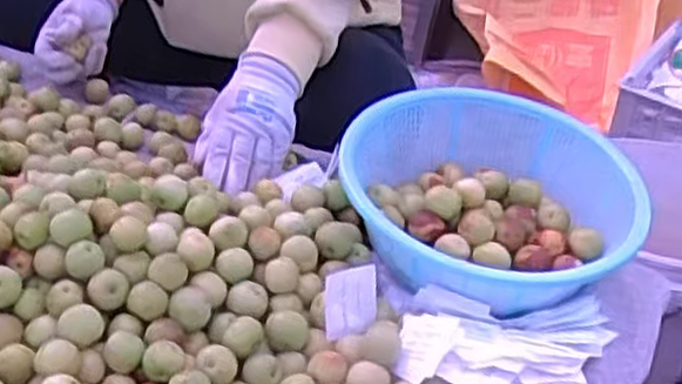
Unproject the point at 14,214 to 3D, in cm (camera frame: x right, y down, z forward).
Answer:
(-28.0, 1.9, 74.5)

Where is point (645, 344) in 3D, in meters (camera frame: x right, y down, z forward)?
(0.271, 0.136, 0.800)

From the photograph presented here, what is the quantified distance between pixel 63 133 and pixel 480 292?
54.8 cm

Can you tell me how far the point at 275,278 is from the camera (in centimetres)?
76.4

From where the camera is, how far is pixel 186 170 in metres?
0.983

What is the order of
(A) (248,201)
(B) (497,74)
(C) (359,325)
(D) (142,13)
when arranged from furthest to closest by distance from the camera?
(B) (497,74) → (D) (142,13) → (A) (248,201) → (C) (359,325)

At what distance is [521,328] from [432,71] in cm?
144.1

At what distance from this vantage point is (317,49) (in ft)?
3.386

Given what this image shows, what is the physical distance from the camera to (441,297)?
787 mm

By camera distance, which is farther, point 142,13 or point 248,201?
point 142,13

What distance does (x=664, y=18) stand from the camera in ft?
6.798

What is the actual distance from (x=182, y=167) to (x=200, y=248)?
0.848 ft

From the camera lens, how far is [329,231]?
32.34 inches

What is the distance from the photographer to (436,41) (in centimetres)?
216.9

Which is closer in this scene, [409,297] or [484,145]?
[409,297]

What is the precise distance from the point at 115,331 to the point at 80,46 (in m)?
0.580

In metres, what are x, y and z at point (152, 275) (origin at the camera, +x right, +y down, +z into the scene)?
(-0.157, 0.069, 0.728)

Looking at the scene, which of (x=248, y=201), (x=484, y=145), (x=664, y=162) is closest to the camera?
(x=248, y=201)

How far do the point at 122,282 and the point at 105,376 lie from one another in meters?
0.079

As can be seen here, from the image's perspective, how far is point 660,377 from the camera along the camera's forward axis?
3.532 ft

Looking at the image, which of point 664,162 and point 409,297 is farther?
point 664,162

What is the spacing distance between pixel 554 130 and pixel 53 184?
52.6cm

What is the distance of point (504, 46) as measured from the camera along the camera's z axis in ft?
6.263
